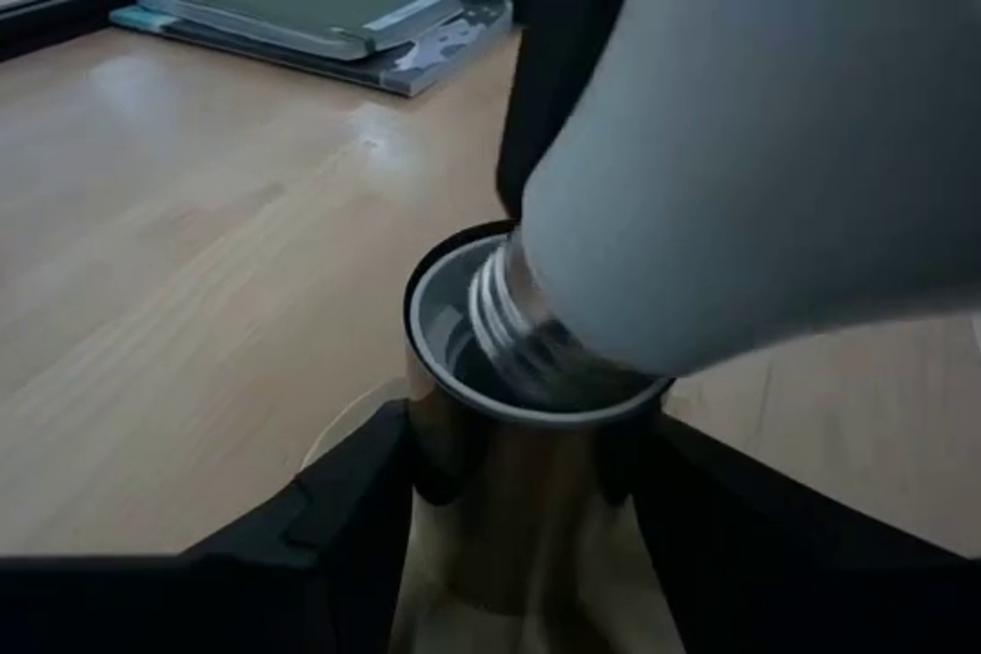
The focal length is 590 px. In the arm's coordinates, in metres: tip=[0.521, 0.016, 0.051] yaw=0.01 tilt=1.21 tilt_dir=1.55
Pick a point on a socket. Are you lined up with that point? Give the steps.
Socket: pixel (500, 409)
Spot straight below the gripper: (493, 549)
Error right in the image ≈ -0.008 m
Error up in the image ≈ -0.022 m, after correcting for the viewing angle (in raw pixels, the point is above the landing spot)
Image right, in the arm's axes = (cos(yaw), sin(yaw)) = (cos(0.01), sin(0.01)) = (1.000, 0.010)
Image up, in the arm's axes = (-sin(yaw), cos(yaw)) = (-0.010, 1.000)
Move = error right × image right + error up × image up = -0.008 × (1.000, 0.010) + (-0.022) × (-0.010, 1.000) = (-0.008, -0.022) m
Goal = tip + move = (0.521, 0.016) + (-0.008, -0.022) = (0.513, -0.006) m
Length of the move = √((-0.008)² + (-0.022)²) = 0.023 m
Lined up (within 0.02 m)? 0.023 ≥ 0.02, so no
